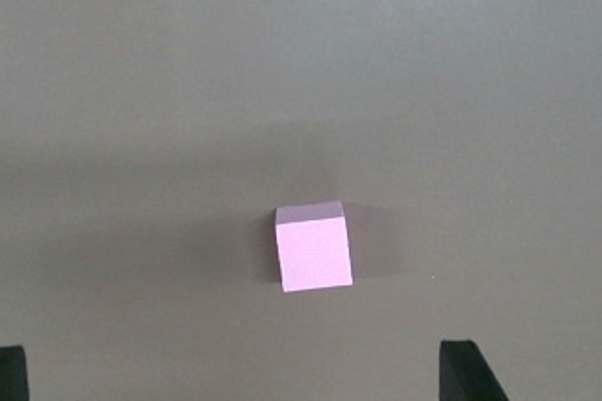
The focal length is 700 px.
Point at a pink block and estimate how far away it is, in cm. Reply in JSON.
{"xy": [310, 232], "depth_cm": 60.0}
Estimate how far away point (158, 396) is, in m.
0.68
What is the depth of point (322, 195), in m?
0.65
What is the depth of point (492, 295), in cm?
65.6
